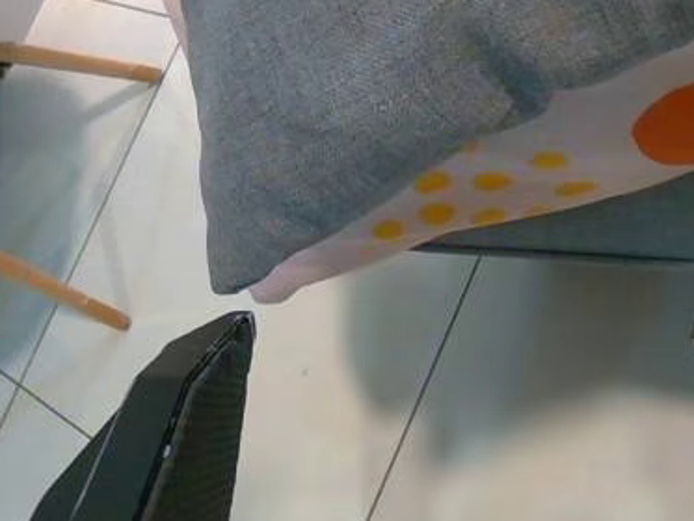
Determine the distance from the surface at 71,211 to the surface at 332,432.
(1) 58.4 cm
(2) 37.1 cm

1

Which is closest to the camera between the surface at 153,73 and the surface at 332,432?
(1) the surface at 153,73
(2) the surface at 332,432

2

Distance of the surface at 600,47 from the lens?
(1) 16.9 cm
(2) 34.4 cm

1

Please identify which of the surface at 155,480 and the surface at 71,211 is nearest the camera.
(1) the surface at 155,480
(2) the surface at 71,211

1

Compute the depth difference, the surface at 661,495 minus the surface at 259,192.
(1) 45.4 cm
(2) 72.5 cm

1

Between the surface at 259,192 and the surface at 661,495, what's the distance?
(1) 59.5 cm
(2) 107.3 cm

1

